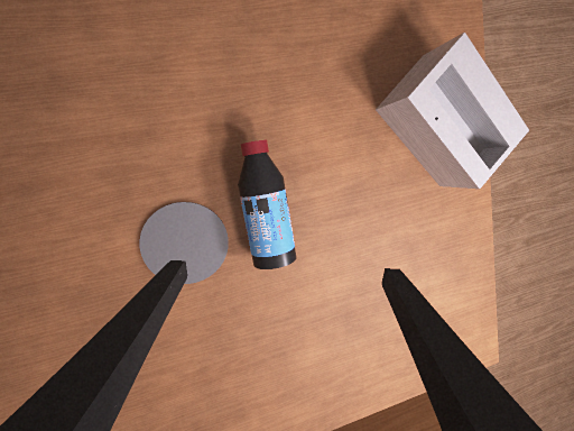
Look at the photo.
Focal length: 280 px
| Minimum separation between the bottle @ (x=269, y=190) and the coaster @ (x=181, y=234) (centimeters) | 2.7 centimeters |
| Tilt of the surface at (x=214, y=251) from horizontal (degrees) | 0 deg |
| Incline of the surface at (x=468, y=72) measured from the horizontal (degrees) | 0 deg |
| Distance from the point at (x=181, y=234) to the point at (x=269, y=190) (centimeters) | 12.1 centimeters |
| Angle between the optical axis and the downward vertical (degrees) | 16 deg |
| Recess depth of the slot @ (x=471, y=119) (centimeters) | 3.5 centimeters |
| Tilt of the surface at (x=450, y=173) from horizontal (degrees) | 90 deg |
